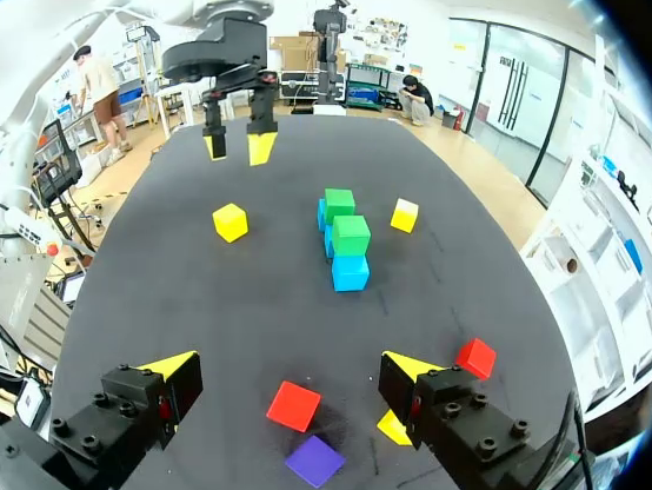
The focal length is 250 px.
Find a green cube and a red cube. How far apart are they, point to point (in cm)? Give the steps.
Green cube: at (351, 236), depth ≈ 22.3 cm
Red cube: at (295, 403), depth ≈ 15.8 cm
Gap in the image plane ≈ 13.5 cm
Depth gap = 22.3 - 15.8 = 6.5 cm
Straight-line distance = √(gap in the image plane² + depth gap²) = √(13.5² + 6.5²) = 15.0 cm
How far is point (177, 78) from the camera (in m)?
0.187
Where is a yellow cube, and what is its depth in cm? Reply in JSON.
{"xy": [230, 218], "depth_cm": 28.0}
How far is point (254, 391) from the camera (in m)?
0.189
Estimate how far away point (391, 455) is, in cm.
15.1
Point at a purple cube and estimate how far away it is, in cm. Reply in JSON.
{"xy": [313, 459], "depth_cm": 13.0}
